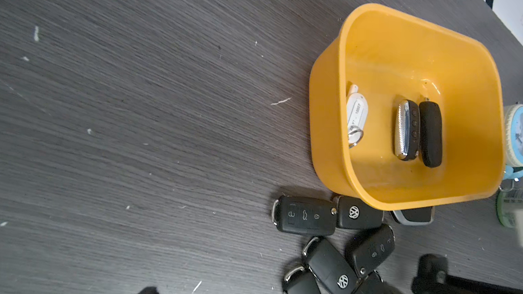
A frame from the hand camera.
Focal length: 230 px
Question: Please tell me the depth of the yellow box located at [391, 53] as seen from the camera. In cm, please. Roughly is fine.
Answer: 26 cm

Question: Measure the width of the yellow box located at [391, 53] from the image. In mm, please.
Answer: 167 mm

